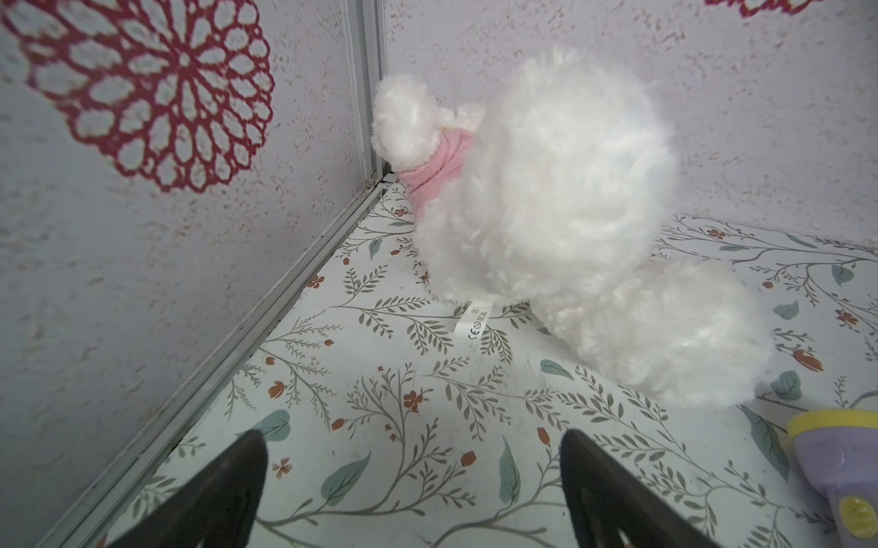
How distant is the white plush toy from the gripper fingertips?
Approximately 0.075m

